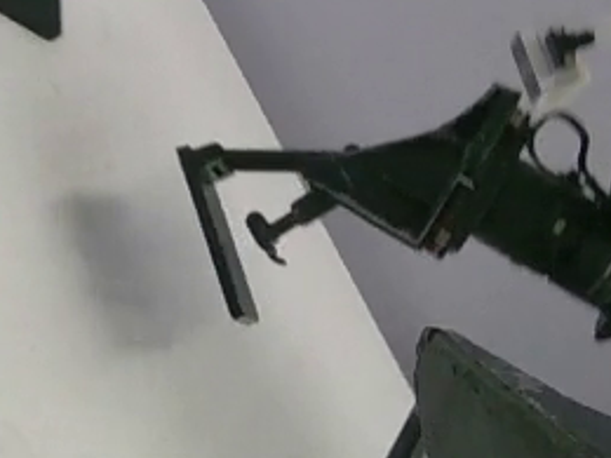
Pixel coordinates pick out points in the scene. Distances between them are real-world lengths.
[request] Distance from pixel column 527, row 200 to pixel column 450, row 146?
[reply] 5.4 cm.
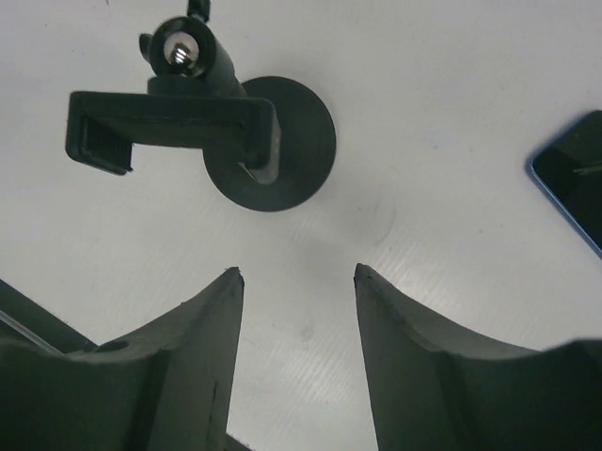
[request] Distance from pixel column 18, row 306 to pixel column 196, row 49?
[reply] 33.4 cm.
